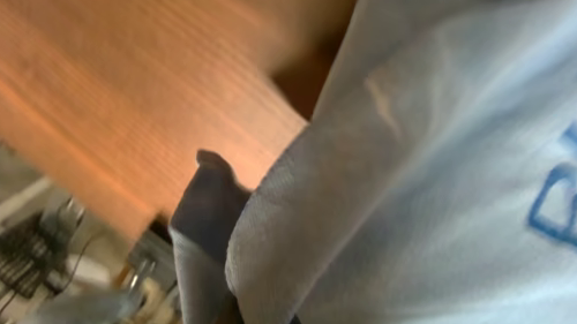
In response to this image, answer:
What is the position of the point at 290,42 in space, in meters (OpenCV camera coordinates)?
(0.001, -0.069, 0.220)

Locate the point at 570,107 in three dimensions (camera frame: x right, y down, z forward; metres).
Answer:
(0.119, -0.023, 0.168)

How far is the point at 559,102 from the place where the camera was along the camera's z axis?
168 mm

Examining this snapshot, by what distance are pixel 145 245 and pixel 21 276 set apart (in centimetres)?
200.0

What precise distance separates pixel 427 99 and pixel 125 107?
21.7 centimetres

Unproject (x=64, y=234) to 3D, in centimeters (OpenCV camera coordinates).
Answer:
(-108.4, 35.0, 171.0)

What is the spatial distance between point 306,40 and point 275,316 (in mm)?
174

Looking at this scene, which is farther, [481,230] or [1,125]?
[1,125]

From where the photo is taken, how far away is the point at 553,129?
0.171 meters

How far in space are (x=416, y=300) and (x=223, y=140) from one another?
0.160m

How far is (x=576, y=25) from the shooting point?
163 mm

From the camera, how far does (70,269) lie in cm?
183.1

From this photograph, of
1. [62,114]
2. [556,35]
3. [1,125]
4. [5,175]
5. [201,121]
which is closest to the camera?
[556,35]

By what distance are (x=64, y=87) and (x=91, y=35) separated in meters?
0.059

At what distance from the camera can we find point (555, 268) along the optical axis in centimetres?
17.7

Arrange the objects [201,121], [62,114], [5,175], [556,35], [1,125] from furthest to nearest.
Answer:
[5,175] > [1,125] > [62,114] > [201,121] > [556,35]

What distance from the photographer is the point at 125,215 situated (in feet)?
1.116

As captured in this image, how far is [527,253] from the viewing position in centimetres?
17.7

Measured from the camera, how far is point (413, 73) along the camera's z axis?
0.163 m

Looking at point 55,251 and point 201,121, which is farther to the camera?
point 55,251

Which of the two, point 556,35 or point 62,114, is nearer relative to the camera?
point 556,35

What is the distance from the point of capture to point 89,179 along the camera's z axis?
0.332 metres

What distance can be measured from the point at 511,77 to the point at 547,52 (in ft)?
0.055
